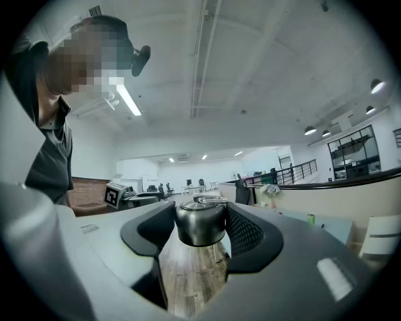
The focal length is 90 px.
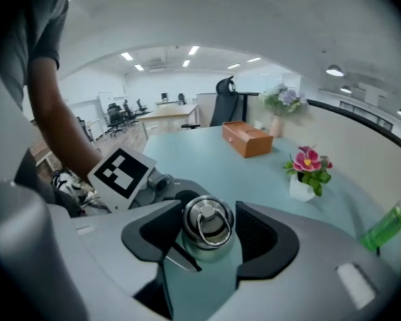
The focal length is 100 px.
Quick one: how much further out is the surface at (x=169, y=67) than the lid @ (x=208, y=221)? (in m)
3.69
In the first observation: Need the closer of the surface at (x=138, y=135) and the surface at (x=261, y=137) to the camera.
surface at (x=138, y=135)
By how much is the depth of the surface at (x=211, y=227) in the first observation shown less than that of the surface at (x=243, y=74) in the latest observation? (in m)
3.96
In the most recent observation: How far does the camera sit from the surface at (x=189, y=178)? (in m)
0.34
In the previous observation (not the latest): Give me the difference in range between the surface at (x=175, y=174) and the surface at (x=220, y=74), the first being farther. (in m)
3.79
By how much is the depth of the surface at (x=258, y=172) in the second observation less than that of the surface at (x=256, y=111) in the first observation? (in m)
2.90
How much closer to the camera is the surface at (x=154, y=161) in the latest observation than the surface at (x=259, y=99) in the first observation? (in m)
2.47
